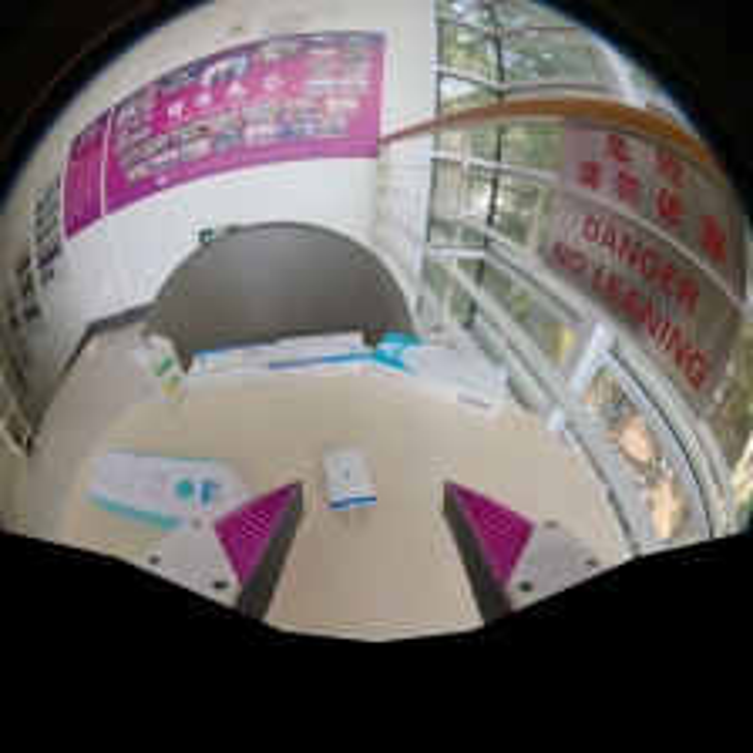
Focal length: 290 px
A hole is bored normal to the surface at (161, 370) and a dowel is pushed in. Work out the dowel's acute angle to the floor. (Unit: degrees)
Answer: roughly 2°
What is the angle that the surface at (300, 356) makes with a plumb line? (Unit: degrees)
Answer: roughly 89°
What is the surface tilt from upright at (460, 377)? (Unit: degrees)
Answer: roughly 88°
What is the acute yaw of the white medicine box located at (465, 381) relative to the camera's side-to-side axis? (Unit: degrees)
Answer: roughly 23°
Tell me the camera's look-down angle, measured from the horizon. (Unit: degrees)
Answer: roughly 42°
